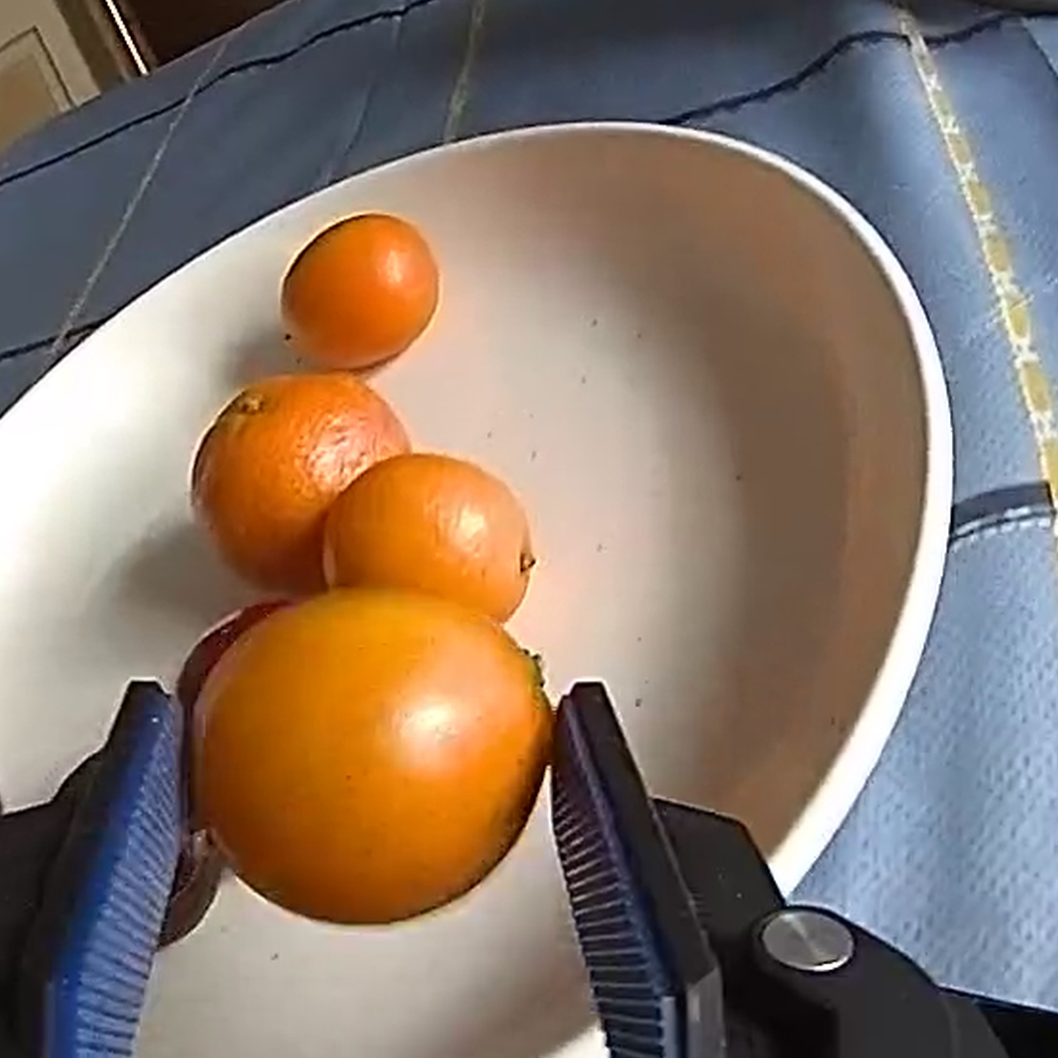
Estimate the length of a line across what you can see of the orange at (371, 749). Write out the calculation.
Real size: about 3.5 cm
Edge pixels: (371, 590), (371, 922)
Size in the image = 922 - 590 = 332 px
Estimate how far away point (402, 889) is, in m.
0.11
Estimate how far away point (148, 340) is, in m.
0.33
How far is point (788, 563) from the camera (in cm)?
19.1
